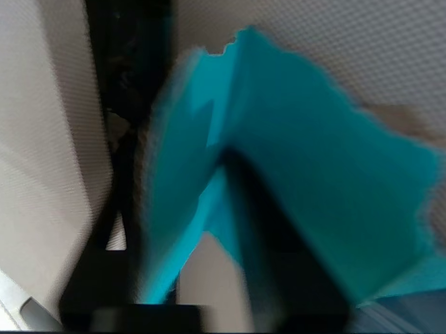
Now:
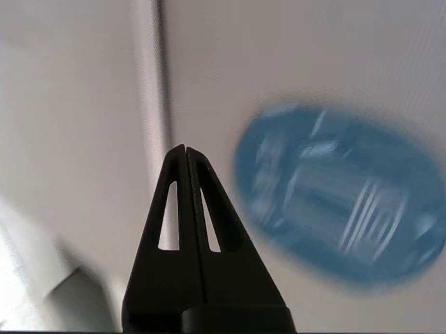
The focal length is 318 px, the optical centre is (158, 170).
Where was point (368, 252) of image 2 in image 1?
out of view
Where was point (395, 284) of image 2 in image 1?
out of view
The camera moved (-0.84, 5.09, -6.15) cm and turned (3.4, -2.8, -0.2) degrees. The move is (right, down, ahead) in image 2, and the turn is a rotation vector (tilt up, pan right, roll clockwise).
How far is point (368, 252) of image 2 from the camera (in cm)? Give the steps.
Same point in image 1: out of view, so can't triangulate
Estimated depth ≈ 14.5 cm
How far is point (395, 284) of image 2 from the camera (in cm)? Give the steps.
Same point in image 1: out of view, so can't triangulate
Estimated depth ≈ 14.5 cm
